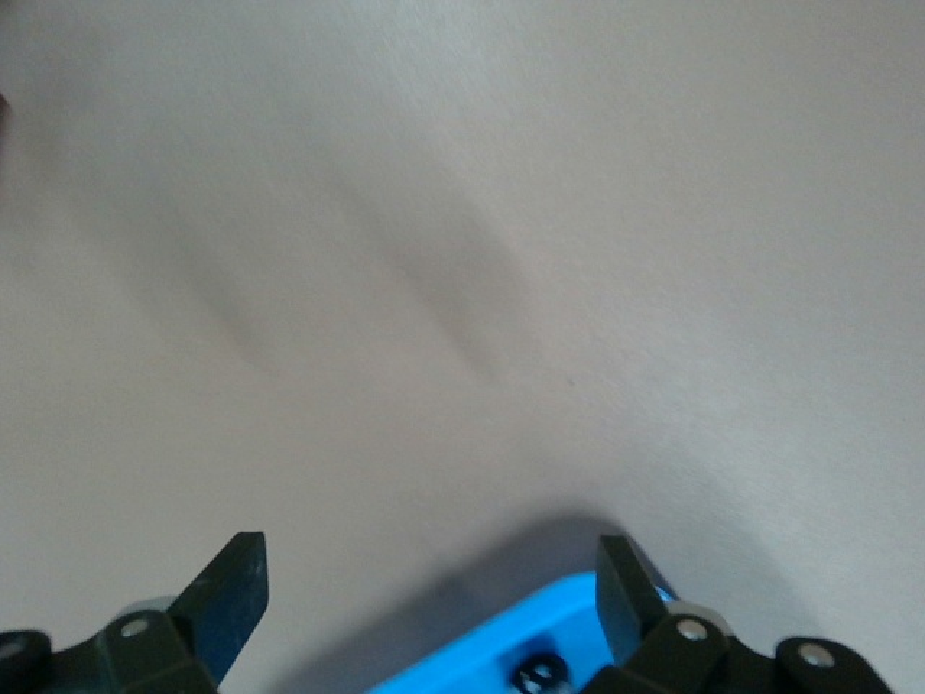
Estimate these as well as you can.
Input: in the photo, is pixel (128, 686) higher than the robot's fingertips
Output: no
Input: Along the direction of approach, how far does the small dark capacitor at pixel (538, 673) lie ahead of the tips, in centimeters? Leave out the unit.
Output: 8.6
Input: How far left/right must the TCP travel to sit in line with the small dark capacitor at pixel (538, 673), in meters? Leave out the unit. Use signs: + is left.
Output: -0.043
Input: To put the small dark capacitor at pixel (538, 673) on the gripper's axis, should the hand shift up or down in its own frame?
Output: down
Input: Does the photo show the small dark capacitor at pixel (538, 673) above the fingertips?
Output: no
